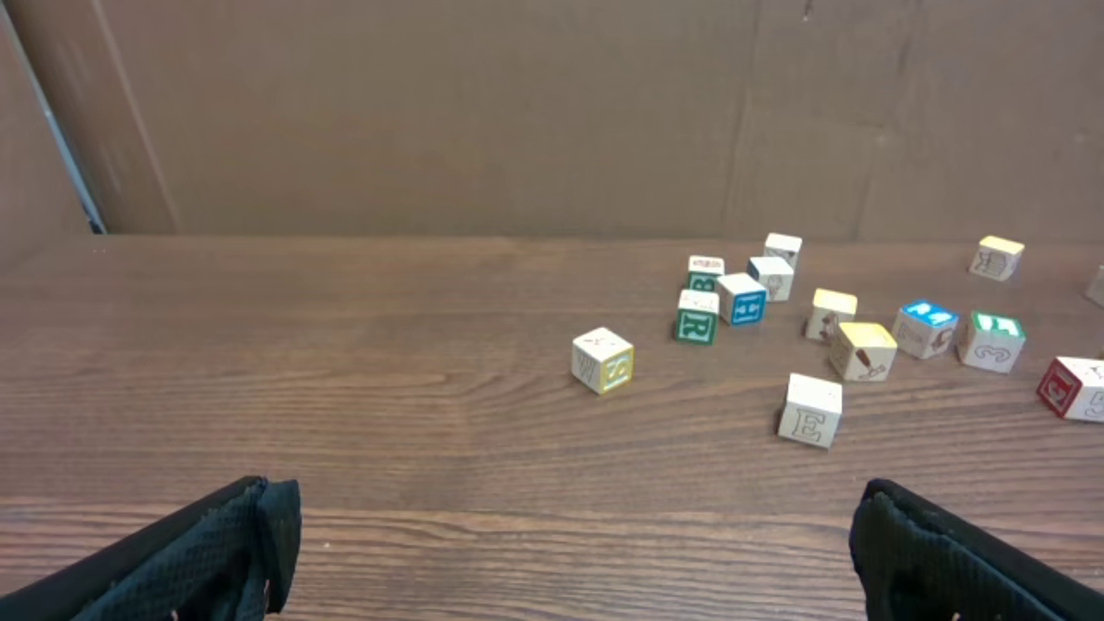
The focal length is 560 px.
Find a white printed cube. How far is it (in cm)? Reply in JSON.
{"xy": [599, 347], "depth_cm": 38.3}
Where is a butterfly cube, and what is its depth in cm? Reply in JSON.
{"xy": [925, 321], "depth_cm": 41.0}
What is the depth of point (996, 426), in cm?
35.5
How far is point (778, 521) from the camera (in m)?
0.294
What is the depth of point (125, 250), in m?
0.599
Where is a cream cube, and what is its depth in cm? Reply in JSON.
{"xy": [834, 304], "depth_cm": 43.1}
